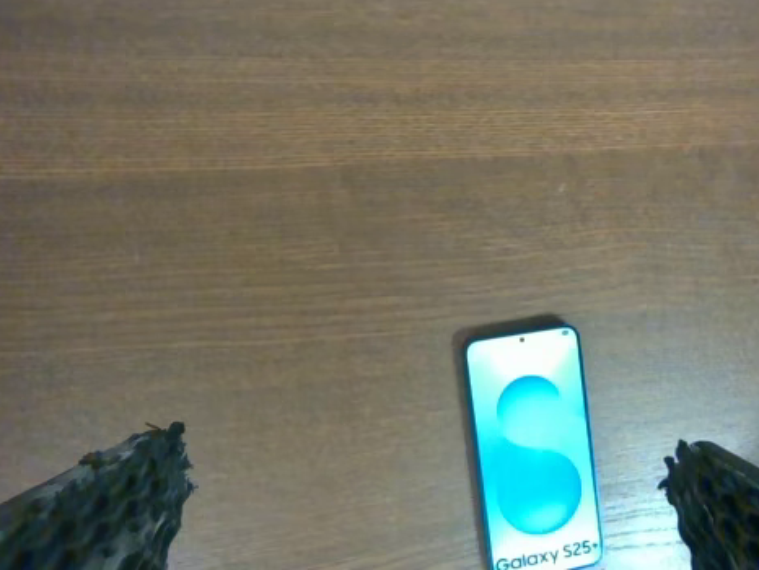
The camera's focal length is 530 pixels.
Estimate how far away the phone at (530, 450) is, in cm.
34.2
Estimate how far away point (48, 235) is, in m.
0.292
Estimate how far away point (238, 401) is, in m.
0.310
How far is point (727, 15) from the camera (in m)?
0.362
